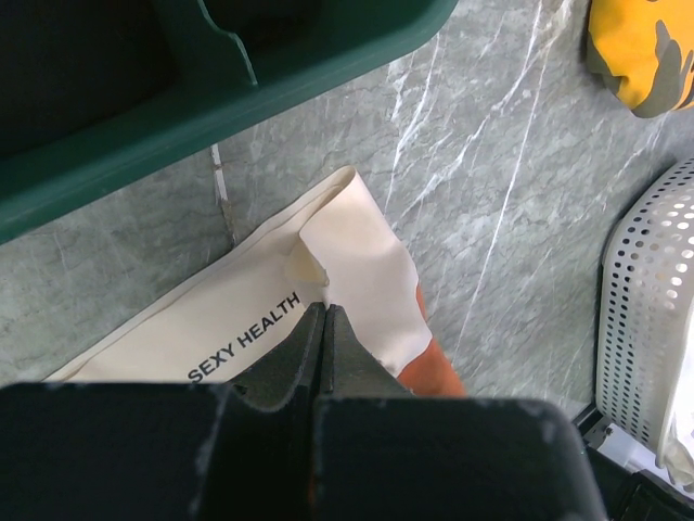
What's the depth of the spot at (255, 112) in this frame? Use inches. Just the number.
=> 3.1
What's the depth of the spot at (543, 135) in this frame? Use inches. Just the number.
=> 11.2
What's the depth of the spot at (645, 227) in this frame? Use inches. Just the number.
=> 14.5
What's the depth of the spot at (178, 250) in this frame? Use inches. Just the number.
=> 6.4
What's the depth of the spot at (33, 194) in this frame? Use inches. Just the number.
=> 2.5
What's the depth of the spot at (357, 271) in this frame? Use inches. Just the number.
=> 8.4
